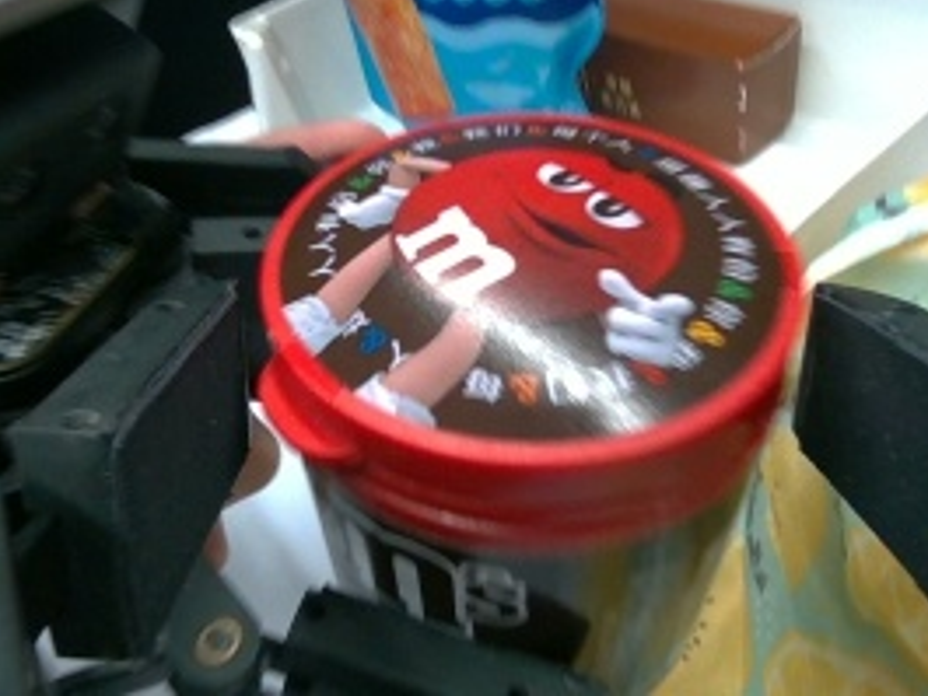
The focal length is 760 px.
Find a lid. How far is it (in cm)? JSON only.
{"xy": [530, 281], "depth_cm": 9.5}
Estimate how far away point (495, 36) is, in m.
0.323
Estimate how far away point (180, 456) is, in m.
0.086
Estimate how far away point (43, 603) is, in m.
0.073
